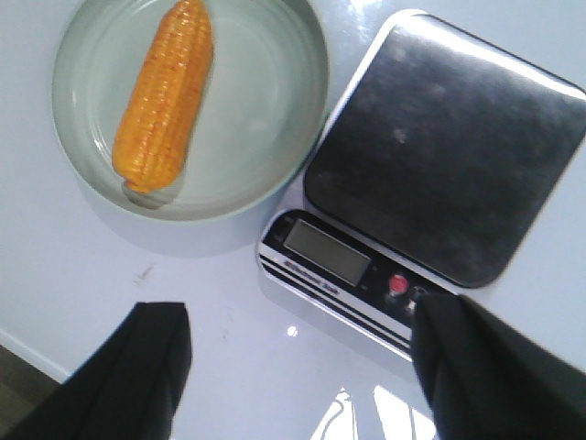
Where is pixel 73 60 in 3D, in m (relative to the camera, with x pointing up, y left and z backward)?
(0.106, 0.155, -0.326)

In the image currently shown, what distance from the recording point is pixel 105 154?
328mm

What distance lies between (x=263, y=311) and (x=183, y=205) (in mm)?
93

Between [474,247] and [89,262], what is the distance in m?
0.267

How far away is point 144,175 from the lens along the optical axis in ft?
0.957

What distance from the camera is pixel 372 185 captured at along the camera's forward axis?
0.281 metres

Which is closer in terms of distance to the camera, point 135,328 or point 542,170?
point 135,328

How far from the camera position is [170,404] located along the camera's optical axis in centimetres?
9.6

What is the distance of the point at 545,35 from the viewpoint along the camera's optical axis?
0.312 metres

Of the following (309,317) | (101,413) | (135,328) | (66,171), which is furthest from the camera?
(66,171)

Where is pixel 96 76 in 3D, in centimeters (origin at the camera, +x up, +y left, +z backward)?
(9.7, 14.2, -33.3)

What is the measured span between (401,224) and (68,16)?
268 mm

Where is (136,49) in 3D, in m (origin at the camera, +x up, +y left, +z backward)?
(0.117, 0.113, -0.334)

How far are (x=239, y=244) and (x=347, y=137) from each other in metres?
0.109

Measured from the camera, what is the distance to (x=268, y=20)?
32.3cm

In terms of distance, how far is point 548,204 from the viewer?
306 mm

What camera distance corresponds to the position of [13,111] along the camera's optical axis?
349 millimetres

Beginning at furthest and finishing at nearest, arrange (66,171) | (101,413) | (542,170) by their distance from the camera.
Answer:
(66,171) > (542,170) > (101,413)

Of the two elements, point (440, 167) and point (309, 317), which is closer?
point (440, 167)

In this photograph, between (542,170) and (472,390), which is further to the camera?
(542,170)

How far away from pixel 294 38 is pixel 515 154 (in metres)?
0.165

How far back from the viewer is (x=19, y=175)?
34.5cm

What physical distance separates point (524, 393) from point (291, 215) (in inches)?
8.88
